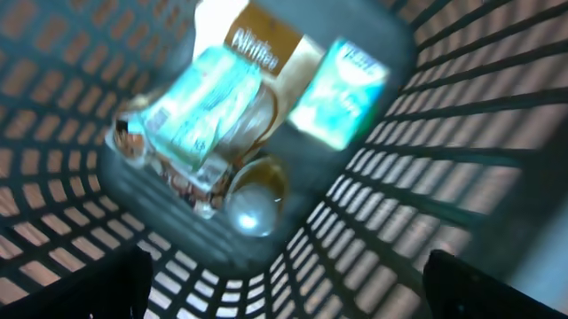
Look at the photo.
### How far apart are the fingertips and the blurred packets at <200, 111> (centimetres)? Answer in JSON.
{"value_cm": 20.7}

